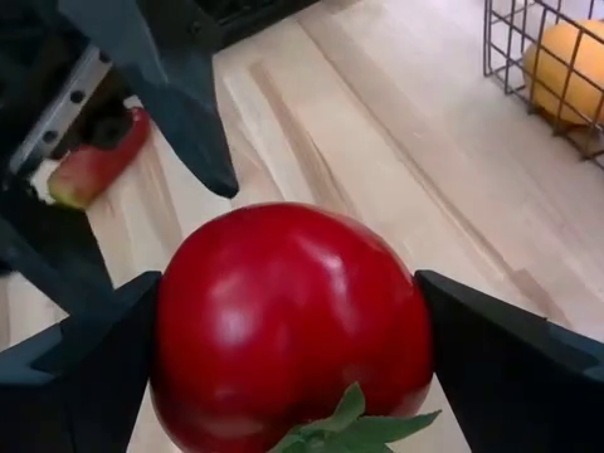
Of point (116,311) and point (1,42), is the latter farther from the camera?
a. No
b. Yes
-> b. Yes
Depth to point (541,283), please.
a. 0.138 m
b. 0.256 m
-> b. 0.256 m
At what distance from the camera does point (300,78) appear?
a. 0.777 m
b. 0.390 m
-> b. 0.390 m
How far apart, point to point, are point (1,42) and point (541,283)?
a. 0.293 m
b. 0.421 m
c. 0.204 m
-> a. 0.293 m
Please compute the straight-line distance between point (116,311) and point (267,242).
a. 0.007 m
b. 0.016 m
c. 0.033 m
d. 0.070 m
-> c. 0.033 m
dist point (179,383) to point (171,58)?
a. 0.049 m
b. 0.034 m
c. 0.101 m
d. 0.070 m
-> c. 0.101 m
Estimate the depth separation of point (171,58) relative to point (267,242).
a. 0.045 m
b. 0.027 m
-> a. 0.045 m
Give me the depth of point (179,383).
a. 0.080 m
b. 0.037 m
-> a. 0.080 m
